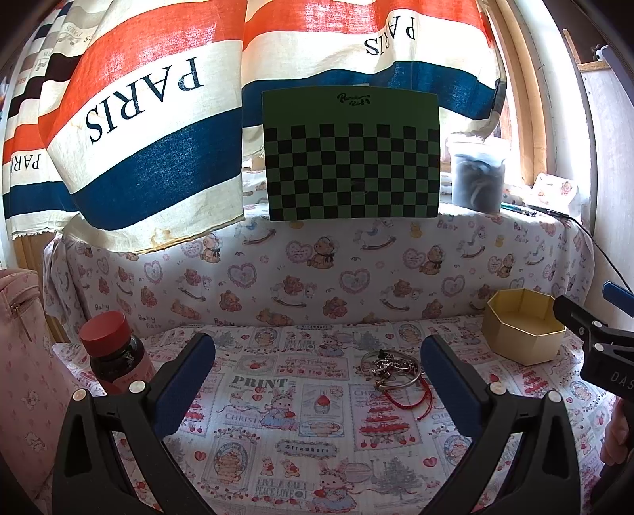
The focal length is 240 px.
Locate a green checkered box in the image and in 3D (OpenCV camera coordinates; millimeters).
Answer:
(353, 154), at (35, -102, 207)

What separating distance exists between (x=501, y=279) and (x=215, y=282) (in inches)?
15.52

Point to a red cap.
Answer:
(105,333)

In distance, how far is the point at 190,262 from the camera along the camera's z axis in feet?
0.908

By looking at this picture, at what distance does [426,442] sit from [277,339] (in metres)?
0.198

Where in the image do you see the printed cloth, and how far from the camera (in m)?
(301, 399), 0.189 m

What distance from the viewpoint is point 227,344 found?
26.8 centimetres

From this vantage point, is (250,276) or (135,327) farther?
(135,327)

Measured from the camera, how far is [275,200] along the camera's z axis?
227 millimetres

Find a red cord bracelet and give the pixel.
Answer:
(408,398)

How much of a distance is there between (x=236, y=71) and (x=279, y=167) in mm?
110

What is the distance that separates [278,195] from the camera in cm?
22.5

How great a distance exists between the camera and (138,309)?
0.293m

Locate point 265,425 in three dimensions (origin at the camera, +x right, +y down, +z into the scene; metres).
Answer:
(-0.040, 0.130, 0.163)

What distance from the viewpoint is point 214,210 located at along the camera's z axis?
0.218 meters

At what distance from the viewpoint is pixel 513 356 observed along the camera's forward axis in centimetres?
19.1

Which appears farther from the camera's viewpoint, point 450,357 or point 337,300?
point 337,300

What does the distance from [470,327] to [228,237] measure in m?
0.325

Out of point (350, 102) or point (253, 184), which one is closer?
point (350, 102)

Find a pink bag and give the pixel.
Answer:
[20,356]

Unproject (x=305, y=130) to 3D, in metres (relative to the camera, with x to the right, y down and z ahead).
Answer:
(-0.009, -0.122, 0.199)

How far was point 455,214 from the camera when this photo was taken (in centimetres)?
25.0
